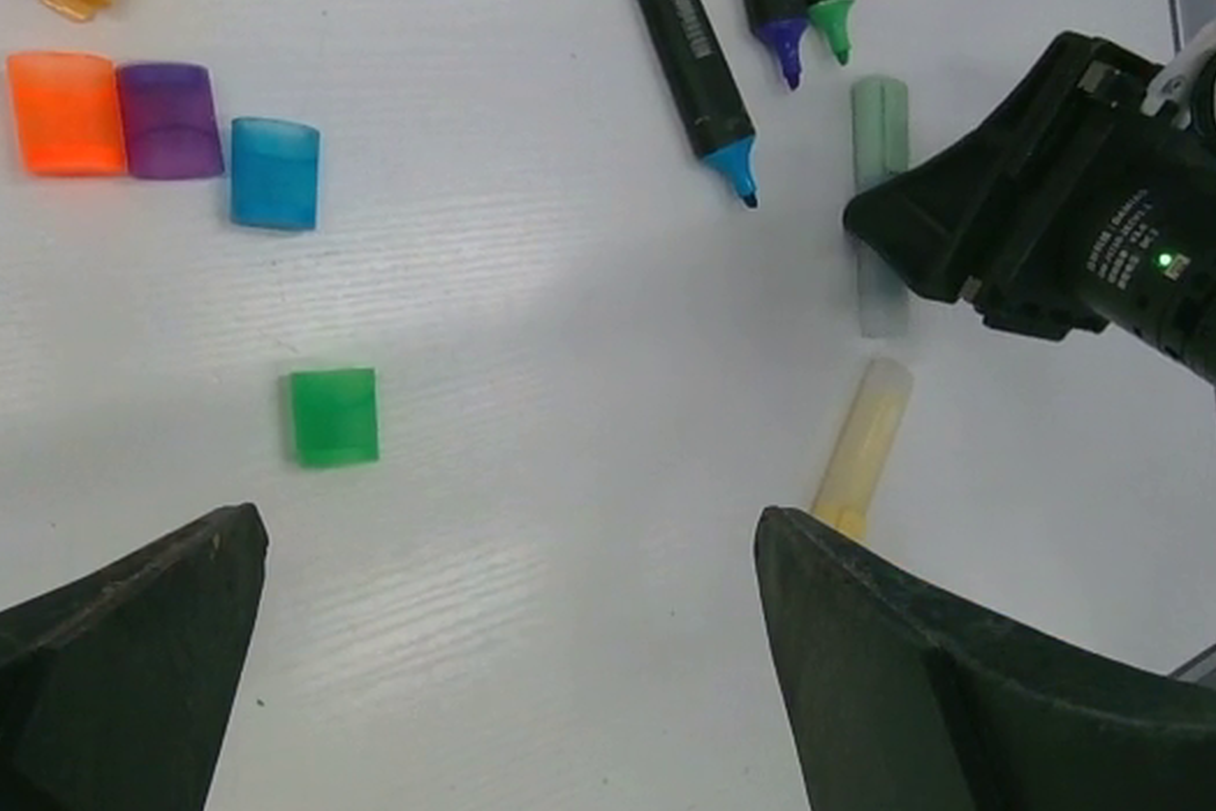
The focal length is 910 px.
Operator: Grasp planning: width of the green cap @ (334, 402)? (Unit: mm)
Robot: 26 millimeters
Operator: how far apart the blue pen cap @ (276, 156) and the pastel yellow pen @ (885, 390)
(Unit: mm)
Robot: 278 millimeters
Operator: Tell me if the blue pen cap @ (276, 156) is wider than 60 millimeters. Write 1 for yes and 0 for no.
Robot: 0
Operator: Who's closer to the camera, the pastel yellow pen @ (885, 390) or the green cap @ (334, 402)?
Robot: the green cap
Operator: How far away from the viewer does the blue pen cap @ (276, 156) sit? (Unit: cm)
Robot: 27.2 centimeters
